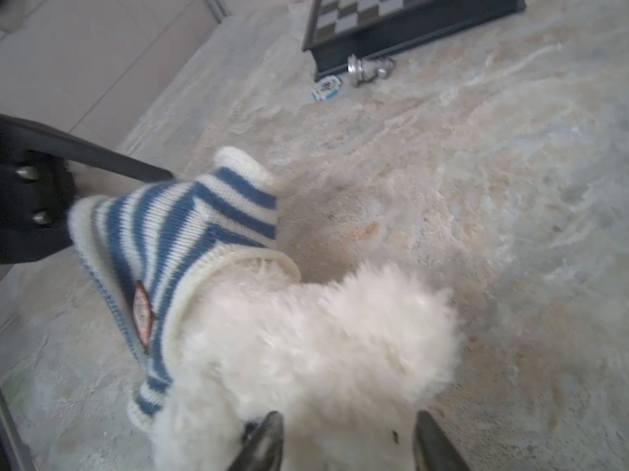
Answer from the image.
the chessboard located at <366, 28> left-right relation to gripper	right
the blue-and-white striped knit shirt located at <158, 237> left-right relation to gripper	left
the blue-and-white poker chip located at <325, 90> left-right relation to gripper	left
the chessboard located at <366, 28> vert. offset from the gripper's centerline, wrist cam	up 175 mm
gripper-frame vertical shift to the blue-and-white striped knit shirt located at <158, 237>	up 38 mm
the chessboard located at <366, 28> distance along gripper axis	349 mm
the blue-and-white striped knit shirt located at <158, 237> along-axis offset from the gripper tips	70 mm
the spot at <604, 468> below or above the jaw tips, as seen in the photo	below
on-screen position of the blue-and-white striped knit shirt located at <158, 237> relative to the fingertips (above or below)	above
